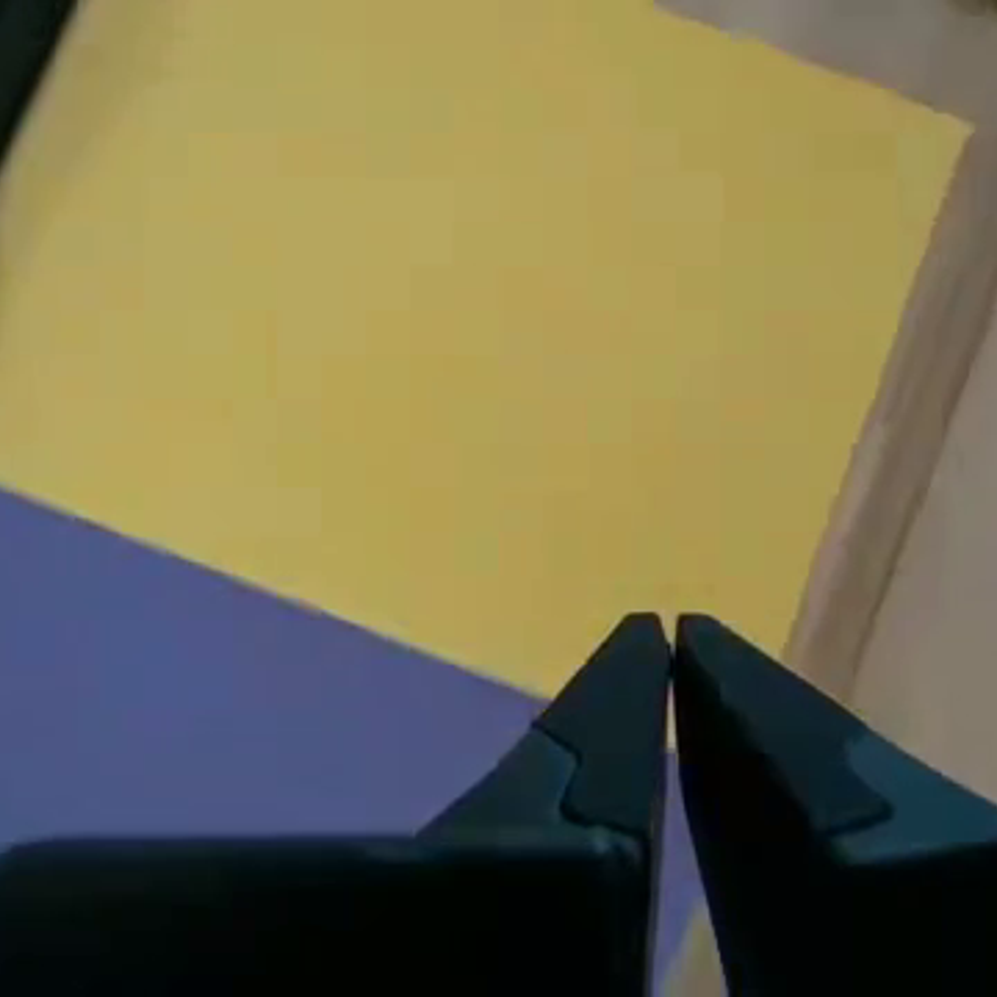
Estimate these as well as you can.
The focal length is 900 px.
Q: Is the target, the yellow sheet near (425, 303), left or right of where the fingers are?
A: Left.
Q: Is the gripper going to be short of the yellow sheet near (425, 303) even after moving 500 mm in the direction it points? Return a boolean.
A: False
